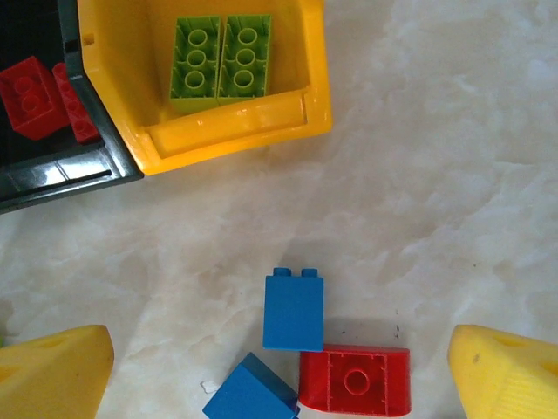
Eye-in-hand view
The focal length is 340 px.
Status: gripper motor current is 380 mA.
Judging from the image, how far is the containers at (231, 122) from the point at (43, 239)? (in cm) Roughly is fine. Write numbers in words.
sixteen centimetres
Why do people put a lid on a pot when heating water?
A lid keeps the heat in, so the water boils sooner.
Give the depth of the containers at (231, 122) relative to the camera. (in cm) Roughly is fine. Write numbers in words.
twenty centimetres
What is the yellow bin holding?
Two green toy bricks are lying in the yellow bin.
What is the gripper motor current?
380 mA
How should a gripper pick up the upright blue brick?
Grip it gently by its opposite sides
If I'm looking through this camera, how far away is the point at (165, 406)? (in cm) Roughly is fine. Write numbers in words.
twenty-one centimetres
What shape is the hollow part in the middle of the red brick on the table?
A round ring
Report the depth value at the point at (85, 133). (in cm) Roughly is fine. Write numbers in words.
twenty-three centimetres
